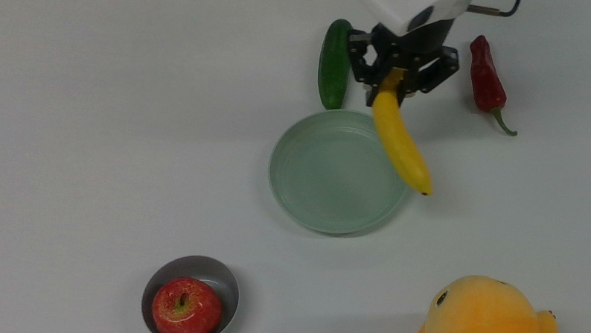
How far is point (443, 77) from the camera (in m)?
0.78
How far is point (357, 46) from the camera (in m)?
0.74
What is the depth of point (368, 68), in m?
0.79
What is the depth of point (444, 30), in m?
0.70
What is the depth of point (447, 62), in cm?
77.0
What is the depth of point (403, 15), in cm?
61.8
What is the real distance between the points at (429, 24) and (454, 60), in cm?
9.5
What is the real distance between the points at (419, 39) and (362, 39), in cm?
7.5
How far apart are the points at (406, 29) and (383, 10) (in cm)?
2.9
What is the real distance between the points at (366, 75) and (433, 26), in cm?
12.8
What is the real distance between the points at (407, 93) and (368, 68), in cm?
5.9
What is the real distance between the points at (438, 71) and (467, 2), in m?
0.12
